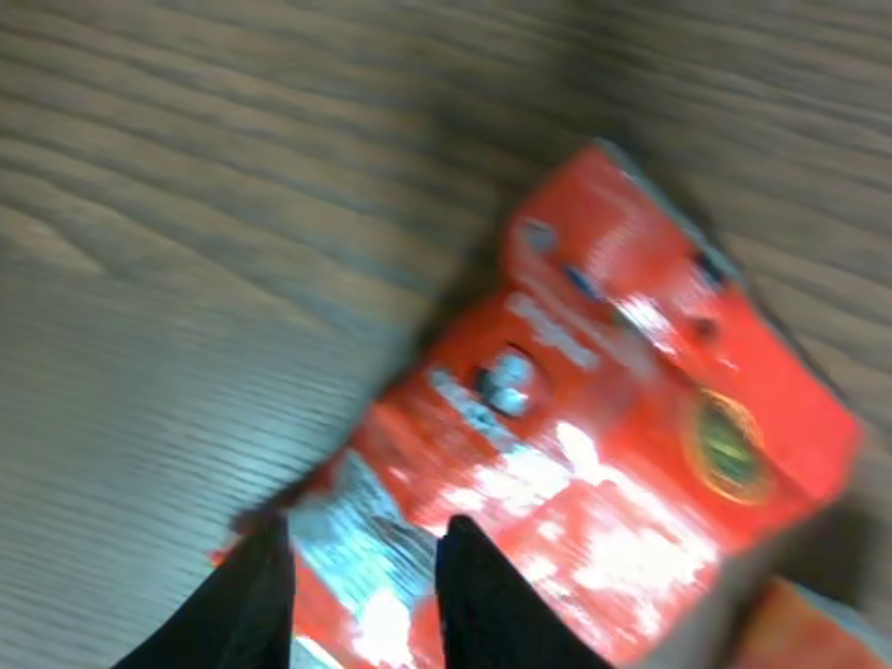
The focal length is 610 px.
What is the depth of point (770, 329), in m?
0.166
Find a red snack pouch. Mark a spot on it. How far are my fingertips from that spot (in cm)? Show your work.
Where the fingertips would meet: at (353, 548), depth ≈ 9.5 cm
Red snack pouch: at (599, 428), depth ≈ 15.8 cm
Ahead = object depth - fingertip depth = 15.8 - 9.5 = 6.3 cm
Right of the fingertips ≈ 6.4 cm
Down from the fingertips ≈ -0.9 cm
Total distance = √(ahead² + right² + down²) = √(6.3² + 6.4² + (-0.9)²) = 9.0 cm
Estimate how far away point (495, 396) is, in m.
0.161
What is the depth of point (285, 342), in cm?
18.9
